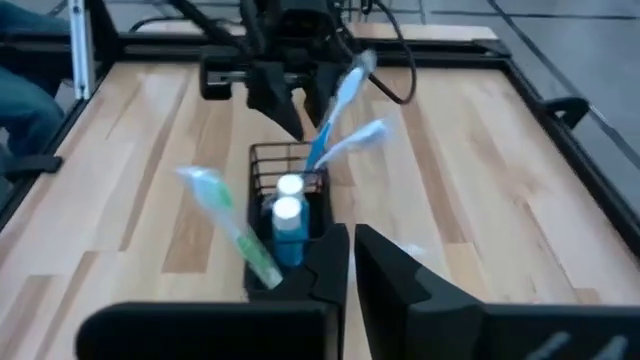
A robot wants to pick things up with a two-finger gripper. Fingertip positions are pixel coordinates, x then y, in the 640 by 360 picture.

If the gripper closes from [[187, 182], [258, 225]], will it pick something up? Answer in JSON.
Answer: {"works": true}

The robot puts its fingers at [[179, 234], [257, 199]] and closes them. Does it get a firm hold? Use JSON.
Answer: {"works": true}

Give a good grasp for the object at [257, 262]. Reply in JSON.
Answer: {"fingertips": [[213, 239], [243, 193]]}

